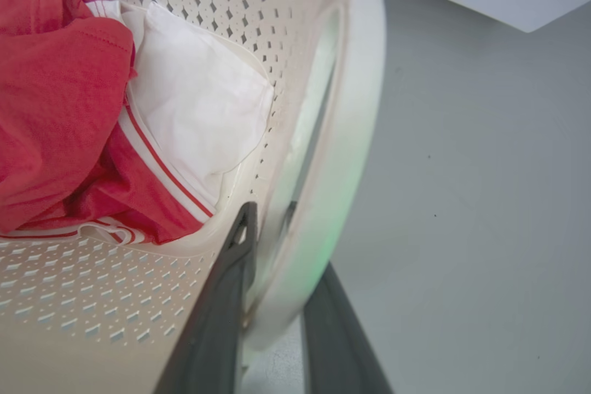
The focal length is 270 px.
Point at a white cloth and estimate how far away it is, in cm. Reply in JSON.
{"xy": [198, 93], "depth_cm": 22.3}
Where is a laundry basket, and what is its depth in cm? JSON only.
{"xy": [52, 316], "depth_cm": 15.4}
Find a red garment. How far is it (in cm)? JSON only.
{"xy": [38, 163], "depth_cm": 17.0}
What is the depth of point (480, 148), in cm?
23.3
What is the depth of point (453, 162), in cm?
23.4
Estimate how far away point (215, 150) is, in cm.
22.8
